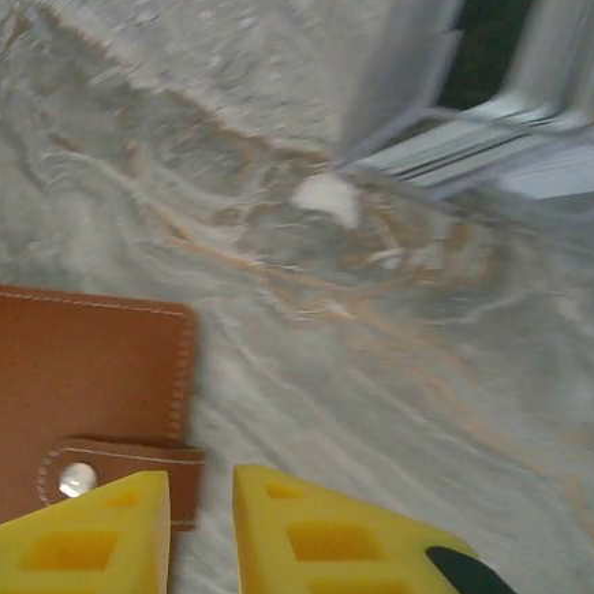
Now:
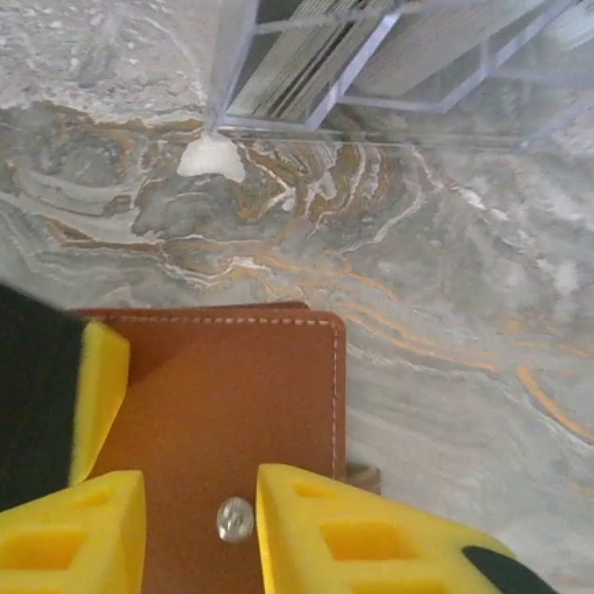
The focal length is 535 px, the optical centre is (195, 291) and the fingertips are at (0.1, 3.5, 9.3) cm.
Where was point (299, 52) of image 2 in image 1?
[458, 139]
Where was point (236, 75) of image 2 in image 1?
[387, 136]
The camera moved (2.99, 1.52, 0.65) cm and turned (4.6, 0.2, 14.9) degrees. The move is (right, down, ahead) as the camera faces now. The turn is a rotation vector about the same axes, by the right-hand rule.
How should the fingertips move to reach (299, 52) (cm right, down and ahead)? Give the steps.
In image 1: (458, 139)
Lens distortion: small
Without the rotation = (458, 139) rotated by (-4.6, -0.2, -14.9) degrees = (408, 124)
Disparity in x = 408 - 299 = 109 px
Pixels from centre = 408 - 195 = 213 px
Depth = (focal length * move right - pixels from centre * move ahead) / disparity = (535 * 2.99 - 213 * 0.65) / 109 = (1599.65 - 138.45) / 109 = 1461.2 / 109 = 13.4 cm
Right of the camera = (x - centre x) * depth / focal length = (299 - 195) * 13.4 / 535 = 2.6 cm
Down from the camera = (y - centre y) * depth / focal length = (52 - 291) * 13.4 / 535 = -6.0 cm
From the fingertips = (right, down, depth) - fingertips = (2.6, -6.0, 13.4) - (0.1, 3.5, 9.3) = (2.5, -9.5, 4.1) cm
If I closed now, would that point be between the fingertips? no
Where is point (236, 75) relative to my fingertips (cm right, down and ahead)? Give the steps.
In image 1: (387, 136)
Lens distortion: small
Without the rotation = (387, 136) rotated by (-4.6, -0.2, -14.9) degrees = (341, 139)
Disparity in x = 341 - 236 = 105 px
Pixels from centre = 341 - 195 = 146 px
Depth = (focal length * move right - pixels from centre * move ahead) / disparity = (535 * 2.99 - 146 * 0.65) / 105 = (1599.65 - 94.9) / 105 = 1504.75 / 105 = 14.3 cm
Right of the camera = (x - centre x) * depth / focal length = (236 - 195) * 14.3 / 535 = 1.1 cm
Down from the camera = (y - centre y) * depth / focal length = (75 - 291) * 14.3 / 535 = -5.8 cm
From the fingertips = (right, down, depth) - fingertips = (1.1, -5.8, 14.3) - (0.1, 3.5, 9.3) = (1.0, -9.3, 5.0) cm
If I closed now, would that point be between the fingertips? no
